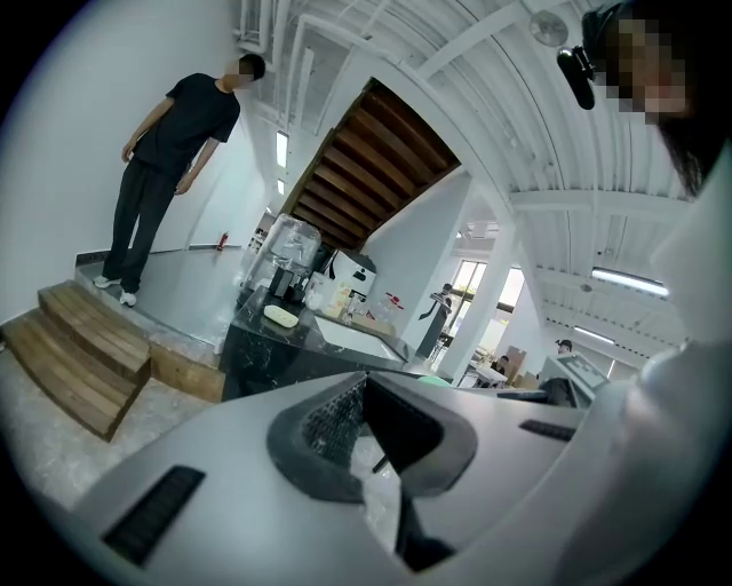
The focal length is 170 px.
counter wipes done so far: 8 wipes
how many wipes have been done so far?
8 wipes
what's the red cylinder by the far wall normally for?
putting out fires
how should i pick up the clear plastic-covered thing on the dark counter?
hold it firmly with both hands from underneath so the loose plastic doesn't slip.
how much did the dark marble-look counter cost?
can't tell from the photo
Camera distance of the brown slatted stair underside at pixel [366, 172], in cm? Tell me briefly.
Measured from the camera, the brown slatted stair underside at pixel [366, 172] is 188 centimeters away.
